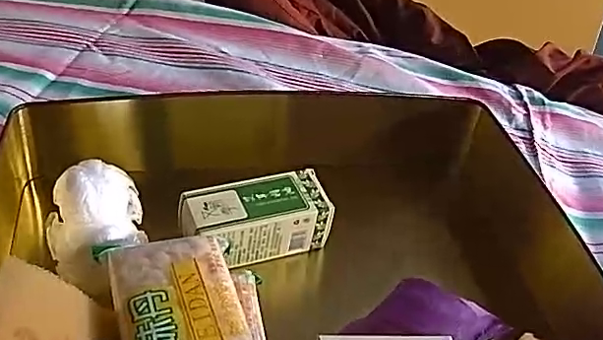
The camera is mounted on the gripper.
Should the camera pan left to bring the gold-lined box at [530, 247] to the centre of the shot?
no
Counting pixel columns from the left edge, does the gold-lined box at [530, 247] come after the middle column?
yes
